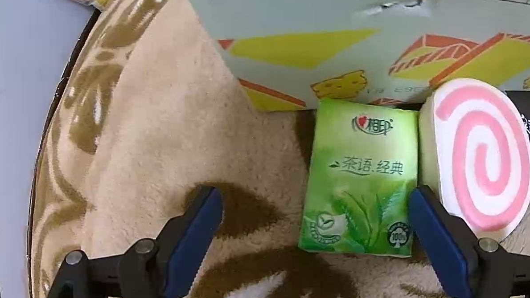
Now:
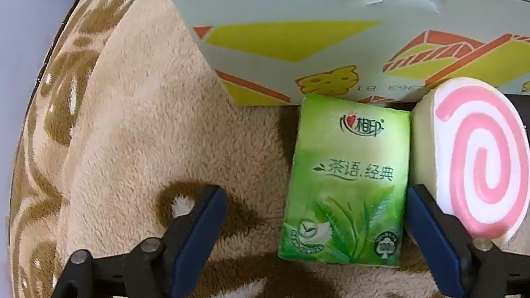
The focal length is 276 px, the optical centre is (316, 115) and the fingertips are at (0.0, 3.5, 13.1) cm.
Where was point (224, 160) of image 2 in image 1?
[246, 160]
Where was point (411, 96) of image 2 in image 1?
[416, 97]
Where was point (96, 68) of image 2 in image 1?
[120, 80]
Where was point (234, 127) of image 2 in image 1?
[255, 131]
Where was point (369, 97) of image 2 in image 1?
[378, 99]
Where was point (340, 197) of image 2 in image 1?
[355, 190]
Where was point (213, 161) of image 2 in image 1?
[236, 162]
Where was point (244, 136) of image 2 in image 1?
[265, 139]
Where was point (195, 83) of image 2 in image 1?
[217, 92]
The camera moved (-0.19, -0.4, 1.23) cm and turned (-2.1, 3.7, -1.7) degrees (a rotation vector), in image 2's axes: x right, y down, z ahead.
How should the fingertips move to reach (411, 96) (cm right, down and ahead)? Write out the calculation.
In image 1: (416, 97)
Lens distortion: too large to triangulate
Estimated depth ≈ 13.6 cm
Right of the camera ≈ 4.9 cm
Down from the camera ≈ -1.0 cm
Offset = (right, down, depth) - fingertips = (4.9, -1.0, 13.6) - (0.0, 3.5, 13.1) = (4.9, -4.5, 0.5) cm
Between the fingers? no
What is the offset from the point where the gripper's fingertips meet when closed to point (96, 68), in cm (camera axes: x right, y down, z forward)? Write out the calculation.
In image 1: (120, 80)
Lens distortion: too large to triangulate
Estimated depth ≈ 16.6 cm
Right of the camera ≈ -17.6 cm
Down from the camera ≈ -3.8 cm
Offset = (right, down, depth) - fingertips = (-17.6, -3.8, 16.6) - (0.0, 3.5, 13.1) = (-17.6, -7.3, 3.5) cm
Between the fingers? no
